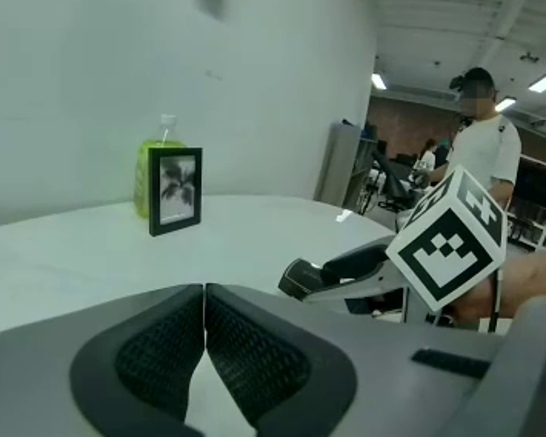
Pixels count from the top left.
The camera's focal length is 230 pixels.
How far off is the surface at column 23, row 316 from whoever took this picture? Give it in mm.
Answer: It's about 154 mm away.
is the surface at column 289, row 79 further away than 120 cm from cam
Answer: No.
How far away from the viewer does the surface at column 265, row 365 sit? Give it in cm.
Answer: The camera is 7.8 cm from the surface at column 265, row 365.
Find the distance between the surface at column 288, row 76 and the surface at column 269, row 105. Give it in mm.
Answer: ~160 mm
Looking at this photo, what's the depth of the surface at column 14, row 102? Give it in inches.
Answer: 7.3 in or so.
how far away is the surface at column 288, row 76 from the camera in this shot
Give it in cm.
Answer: Looks like 79.5 cm.
